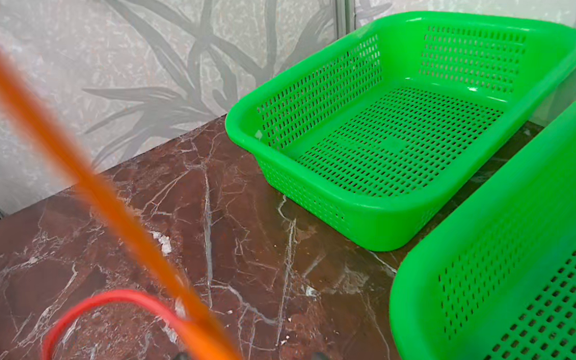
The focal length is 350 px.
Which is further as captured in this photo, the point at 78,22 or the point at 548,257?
the point at 78,22

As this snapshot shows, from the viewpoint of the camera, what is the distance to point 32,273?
1.330 ft

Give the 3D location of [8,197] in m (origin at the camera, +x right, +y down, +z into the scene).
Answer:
(-0.483, 0.029, 0.549)

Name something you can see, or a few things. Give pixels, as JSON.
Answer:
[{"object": "orange cable", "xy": [2, 69]}]

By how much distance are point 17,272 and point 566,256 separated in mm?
586

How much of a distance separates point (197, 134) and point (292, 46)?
27.2 centimetres

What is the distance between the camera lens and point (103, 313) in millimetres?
352

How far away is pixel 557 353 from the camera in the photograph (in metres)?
0.282

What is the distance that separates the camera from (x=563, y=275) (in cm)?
32.3

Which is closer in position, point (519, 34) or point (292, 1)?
point (519, 34)

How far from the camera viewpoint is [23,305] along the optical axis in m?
0.372

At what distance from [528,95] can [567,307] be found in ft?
0.566

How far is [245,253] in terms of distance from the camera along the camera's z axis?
0.388m

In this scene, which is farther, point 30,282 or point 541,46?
point 541,46

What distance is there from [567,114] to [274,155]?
24.7 cm

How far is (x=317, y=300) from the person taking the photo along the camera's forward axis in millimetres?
336

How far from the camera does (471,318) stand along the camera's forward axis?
0.292 metres

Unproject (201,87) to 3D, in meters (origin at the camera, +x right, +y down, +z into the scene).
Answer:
(-0.168, -0.165, 0.647)
